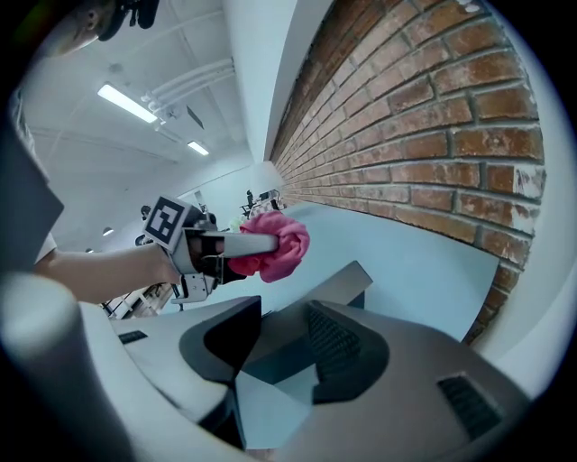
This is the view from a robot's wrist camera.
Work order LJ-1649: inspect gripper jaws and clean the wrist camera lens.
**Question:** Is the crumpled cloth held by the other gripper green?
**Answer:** No, the crumpled cloth held by the other gripper is pink.

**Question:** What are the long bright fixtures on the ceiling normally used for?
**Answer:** Lighting the room

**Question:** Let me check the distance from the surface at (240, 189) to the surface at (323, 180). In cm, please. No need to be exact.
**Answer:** 457 centimeters.

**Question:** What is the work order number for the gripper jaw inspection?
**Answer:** LJ-1649

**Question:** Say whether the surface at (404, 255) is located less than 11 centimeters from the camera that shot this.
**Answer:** No.

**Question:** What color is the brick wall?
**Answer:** Reddish brown

